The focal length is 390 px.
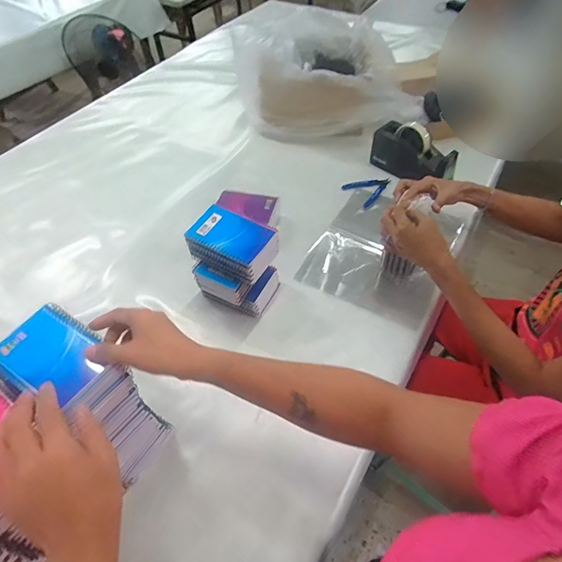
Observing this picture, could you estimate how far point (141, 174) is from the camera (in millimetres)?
1185

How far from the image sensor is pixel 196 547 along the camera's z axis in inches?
21.04

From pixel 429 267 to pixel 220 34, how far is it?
123.6cm

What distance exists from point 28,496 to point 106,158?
3.610ft

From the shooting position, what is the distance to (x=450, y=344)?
96.8cm

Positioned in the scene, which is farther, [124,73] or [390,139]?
[124,73]

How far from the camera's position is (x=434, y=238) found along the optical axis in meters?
0.66

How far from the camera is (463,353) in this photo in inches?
37.49

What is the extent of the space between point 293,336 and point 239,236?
21.2cm

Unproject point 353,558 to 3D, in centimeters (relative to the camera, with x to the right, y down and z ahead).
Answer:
(22.8, 87.7, 122.9)

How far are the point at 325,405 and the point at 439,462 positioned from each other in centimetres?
12.0

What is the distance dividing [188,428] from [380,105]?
0.90 meters

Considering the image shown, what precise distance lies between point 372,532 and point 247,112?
1393 mm

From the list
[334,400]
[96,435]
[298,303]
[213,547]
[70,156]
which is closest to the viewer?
[96,435]

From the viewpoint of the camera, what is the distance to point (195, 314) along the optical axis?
2.542 feet

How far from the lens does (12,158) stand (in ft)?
3.91

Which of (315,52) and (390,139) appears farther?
(315,52)

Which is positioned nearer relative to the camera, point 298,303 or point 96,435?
point 96,435

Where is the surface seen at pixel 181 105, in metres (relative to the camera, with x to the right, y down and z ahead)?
(-0.335, -0.593, 1.312)

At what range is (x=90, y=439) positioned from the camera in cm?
35.7

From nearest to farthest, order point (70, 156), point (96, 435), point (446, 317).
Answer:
point (96, 435), point (446, 317), point (70, 156)

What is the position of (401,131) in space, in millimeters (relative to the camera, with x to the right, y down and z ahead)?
(297, -370, 962)

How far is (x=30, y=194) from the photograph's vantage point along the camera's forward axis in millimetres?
1115
